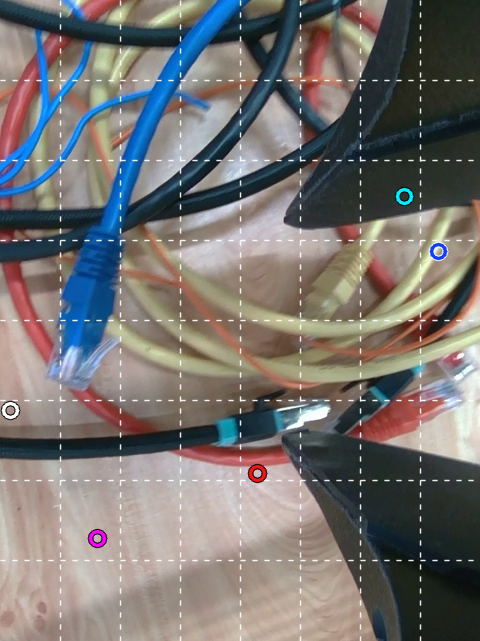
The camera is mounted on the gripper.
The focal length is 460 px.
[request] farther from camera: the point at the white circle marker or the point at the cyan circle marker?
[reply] The point at the white circle marker
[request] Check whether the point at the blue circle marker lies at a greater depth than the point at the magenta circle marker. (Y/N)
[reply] Y
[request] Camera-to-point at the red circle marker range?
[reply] 0.175 metres
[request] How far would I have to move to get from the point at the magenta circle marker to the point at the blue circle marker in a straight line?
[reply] 0.175 metres
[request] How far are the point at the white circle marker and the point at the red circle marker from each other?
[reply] 0.091 metres
